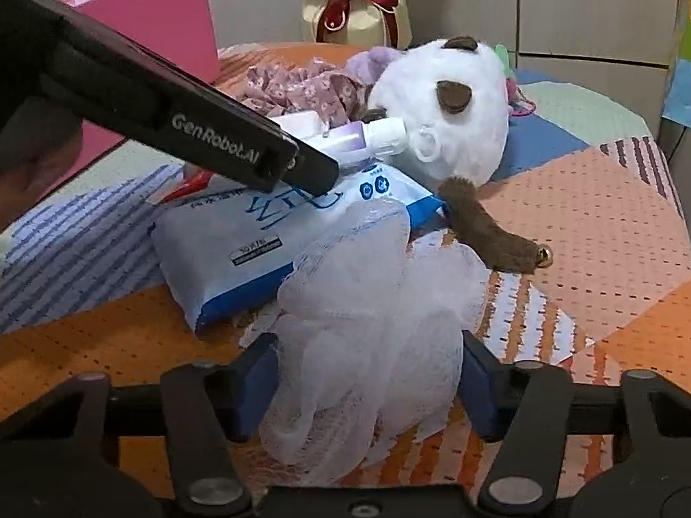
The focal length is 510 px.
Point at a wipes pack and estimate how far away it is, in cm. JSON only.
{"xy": [225, 241], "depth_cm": 20.6}
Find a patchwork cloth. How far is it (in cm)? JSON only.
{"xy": [582, 182], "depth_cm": 27.2}
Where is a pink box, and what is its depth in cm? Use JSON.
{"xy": [157, 7], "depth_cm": 34.9}
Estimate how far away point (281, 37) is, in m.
1.060
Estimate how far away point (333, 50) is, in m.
0.529
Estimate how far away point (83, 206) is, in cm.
27.9
